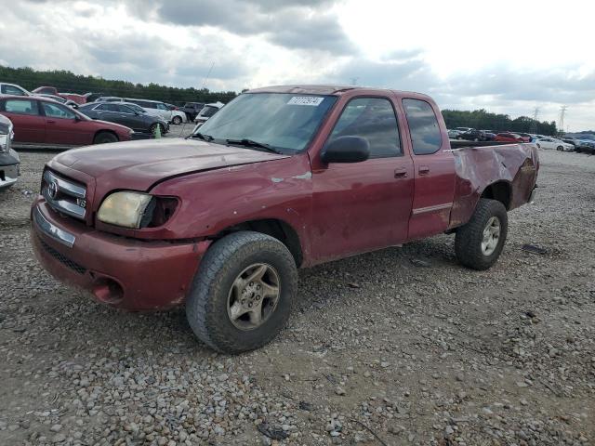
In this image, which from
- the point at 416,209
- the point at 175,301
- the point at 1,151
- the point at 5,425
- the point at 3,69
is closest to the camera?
the point at 5,425

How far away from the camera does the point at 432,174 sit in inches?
173

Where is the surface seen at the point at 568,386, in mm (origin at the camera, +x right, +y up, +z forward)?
(1760, -1059, 3141)

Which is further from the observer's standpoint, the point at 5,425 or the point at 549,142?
the point at 549,142

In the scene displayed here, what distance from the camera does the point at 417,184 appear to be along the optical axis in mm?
4242

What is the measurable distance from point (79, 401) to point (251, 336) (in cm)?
106

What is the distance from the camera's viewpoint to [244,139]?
381 cm

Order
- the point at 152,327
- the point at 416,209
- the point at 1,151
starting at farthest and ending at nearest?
the point at 1,151, the point at 416,209, the point at 152,327

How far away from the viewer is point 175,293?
2822 mm

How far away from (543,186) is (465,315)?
429 inches

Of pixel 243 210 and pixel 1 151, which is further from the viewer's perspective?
pixel 1 151

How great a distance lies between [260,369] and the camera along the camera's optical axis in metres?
3.06

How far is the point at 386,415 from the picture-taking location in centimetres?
270

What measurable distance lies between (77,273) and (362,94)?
101 inches

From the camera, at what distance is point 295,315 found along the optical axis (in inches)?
152

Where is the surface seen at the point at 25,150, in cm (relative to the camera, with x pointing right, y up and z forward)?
(-720, 191, 1281)

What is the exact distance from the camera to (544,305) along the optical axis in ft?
14.6

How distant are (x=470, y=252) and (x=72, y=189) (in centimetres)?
391

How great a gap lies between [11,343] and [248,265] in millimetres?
1617

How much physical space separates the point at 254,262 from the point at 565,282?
378 cm

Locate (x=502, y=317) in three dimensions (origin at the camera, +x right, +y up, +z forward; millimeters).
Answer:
(1753, -807, 4137)

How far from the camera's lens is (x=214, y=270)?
9.45 ft

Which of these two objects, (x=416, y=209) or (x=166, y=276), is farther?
(x=416, y=209)
